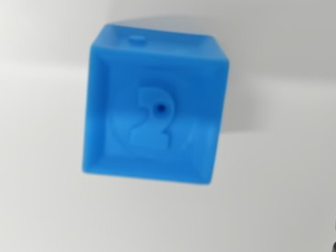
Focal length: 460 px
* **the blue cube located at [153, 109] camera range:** 18.4 centimetres
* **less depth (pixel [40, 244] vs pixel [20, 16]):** pixel [20, 16]
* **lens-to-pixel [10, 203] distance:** 25.4 centimetres
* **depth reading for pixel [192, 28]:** 22.2 centimetres
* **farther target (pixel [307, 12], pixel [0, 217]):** pixel [0, 217]
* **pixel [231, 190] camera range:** 25.2 centimetres
